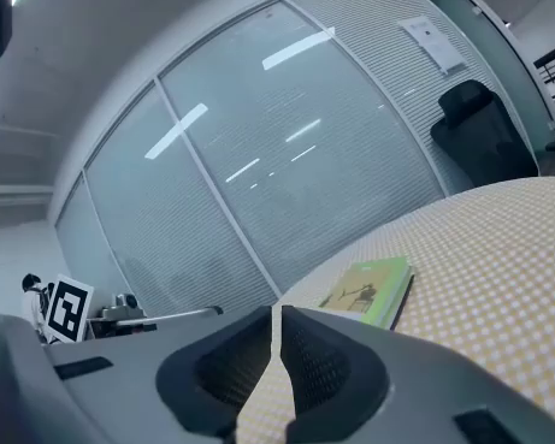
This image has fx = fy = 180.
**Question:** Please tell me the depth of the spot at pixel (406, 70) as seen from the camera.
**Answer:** around 729mm

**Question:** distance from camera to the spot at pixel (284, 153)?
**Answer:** around 895mm

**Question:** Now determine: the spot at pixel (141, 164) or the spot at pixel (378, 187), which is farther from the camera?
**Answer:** the spot at pixel (141, 164)

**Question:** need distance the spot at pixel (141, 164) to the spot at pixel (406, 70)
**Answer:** around 1758mm

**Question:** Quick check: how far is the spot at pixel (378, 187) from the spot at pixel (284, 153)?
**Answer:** around 509mm

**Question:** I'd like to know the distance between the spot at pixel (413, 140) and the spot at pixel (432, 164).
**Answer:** around 165mm

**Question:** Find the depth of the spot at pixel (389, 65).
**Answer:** around 742mm

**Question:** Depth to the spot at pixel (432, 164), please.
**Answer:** around 769mm

